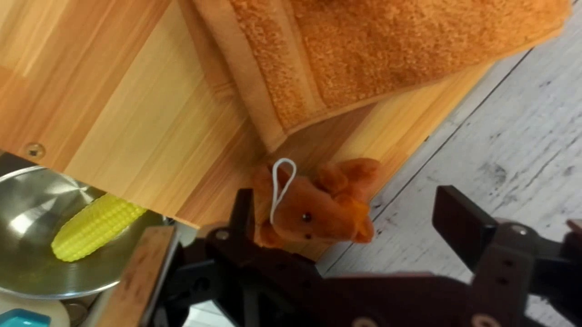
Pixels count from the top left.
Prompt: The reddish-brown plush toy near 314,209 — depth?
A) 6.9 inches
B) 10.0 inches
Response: A

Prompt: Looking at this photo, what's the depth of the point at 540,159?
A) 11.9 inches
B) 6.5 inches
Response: B

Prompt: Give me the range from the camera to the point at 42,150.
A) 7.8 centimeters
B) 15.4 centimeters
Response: B

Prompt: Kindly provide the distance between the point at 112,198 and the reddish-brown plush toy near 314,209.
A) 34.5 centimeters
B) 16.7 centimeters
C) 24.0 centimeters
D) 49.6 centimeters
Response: B

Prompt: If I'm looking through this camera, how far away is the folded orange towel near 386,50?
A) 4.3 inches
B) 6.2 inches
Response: B

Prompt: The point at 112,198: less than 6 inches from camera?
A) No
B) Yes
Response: A

